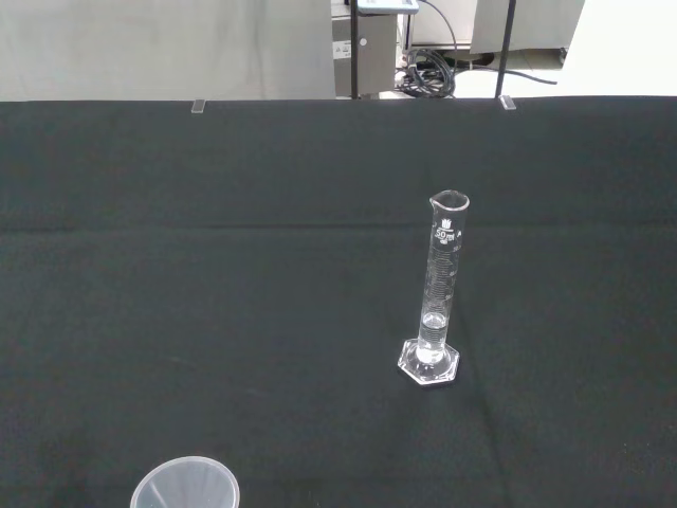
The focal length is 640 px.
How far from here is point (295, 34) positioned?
2091mm

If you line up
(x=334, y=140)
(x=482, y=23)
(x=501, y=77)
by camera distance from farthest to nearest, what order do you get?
(x=482, y=23)
(x=501, y=77)
(x=334, y=140)

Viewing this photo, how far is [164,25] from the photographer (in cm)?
197.2

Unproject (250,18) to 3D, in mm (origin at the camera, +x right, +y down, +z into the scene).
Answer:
(-284, -738, 2025)

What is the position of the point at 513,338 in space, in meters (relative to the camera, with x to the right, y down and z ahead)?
(0.178, 0.086, 0.671)

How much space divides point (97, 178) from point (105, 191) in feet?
0.117

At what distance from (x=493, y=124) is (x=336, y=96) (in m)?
1.408

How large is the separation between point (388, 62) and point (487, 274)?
1759 mm

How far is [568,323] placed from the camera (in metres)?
0.688

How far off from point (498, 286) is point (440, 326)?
163mm

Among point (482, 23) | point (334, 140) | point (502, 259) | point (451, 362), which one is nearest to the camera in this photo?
point (451, 362)

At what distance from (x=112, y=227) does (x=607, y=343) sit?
1.920 ft

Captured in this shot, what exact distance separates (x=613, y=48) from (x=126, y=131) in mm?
1234

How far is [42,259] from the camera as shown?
2.478 feet

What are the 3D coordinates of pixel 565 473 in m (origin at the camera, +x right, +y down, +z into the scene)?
(0.190, 0.186, 0.554)

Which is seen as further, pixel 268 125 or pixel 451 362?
pixel 268 125

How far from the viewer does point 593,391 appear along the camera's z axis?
2.036 feet

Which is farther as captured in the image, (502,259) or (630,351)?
(502,259)

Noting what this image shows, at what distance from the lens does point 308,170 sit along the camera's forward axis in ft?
2.968

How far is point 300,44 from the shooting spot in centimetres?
211.6

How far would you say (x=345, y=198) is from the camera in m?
0.856

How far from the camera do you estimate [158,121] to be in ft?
3.286

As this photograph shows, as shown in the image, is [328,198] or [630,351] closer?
[630,351]
